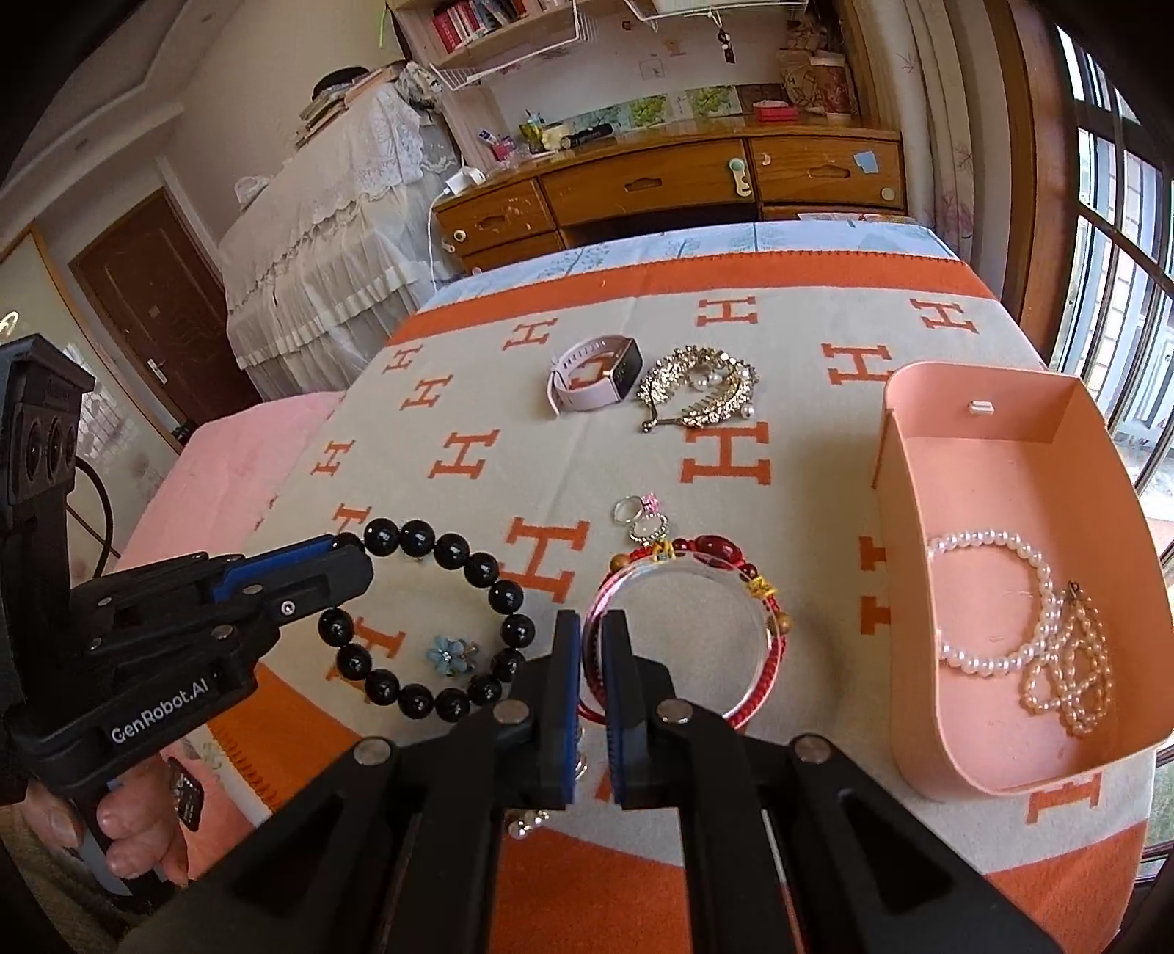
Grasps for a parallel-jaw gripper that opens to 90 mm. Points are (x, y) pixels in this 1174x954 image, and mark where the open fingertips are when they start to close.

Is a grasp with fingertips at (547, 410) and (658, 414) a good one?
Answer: No

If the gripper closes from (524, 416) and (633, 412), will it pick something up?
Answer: No

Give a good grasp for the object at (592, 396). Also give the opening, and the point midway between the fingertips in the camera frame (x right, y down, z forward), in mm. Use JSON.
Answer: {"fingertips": [[537, 398], [655, 353]], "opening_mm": 86, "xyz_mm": [6, -88, 293]}

